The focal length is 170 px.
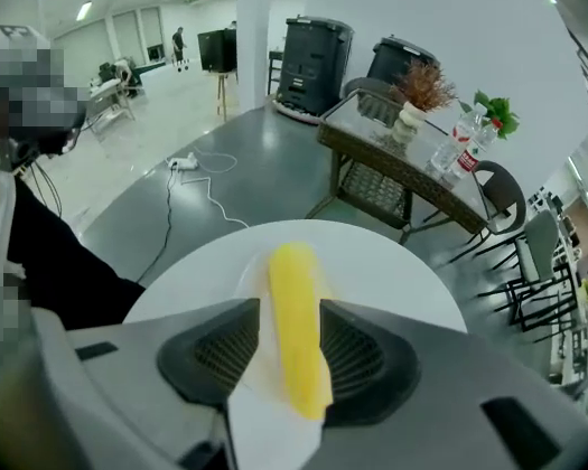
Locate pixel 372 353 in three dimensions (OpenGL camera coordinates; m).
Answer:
(0.037, -0.057, -0.069)

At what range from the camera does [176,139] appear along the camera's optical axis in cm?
156.6

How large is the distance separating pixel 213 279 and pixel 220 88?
2539 mm

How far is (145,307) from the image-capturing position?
14.9 centimetres

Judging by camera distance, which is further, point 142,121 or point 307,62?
point 142,121

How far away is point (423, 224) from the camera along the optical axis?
3.855 ft

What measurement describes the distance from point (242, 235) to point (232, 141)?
4.703ft

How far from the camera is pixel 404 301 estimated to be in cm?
20.7

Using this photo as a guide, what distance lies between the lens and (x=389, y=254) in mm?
233

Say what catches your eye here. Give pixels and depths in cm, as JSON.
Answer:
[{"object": "corn cob", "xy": [296, 319], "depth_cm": 14.2}, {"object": "plate", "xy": [248, 285], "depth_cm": 17.3}]

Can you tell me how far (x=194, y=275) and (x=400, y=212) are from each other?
0.87m

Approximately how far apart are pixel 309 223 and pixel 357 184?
26.99 inches

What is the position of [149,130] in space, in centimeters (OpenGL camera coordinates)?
(-200.1, 140.8, -161.1)

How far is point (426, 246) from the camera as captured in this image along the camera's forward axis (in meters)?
1.11

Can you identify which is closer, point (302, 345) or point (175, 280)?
point (302, 345)

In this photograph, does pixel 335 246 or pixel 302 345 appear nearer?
pixel 302 345

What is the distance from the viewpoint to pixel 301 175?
122.5 centimetres

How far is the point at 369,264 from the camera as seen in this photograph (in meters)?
0.22
